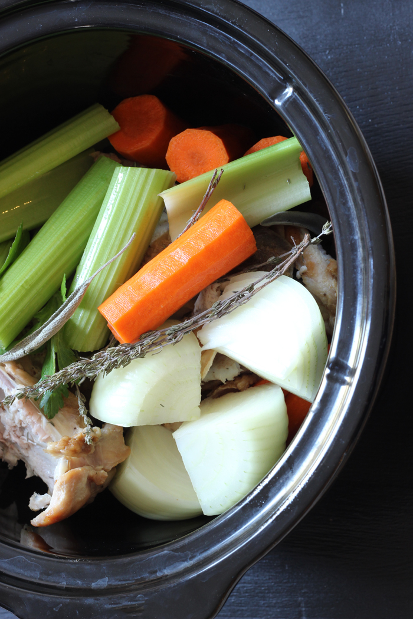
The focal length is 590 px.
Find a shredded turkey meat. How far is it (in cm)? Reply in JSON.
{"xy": [317, 275], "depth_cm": 32.1}
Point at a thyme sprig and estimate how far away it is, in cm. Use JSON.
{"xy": [203, 200], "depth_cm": 31.2}
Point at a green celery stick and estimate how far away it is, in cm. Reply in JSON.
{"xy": [109, 240], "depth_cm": 33.2}
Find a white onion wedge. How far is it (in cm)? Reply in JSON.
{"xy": [233, 445], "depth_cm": 29.6}
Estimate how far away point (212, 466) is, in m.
0.301
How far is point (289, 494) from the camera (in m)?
0.258
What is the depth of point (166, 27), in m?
0.283
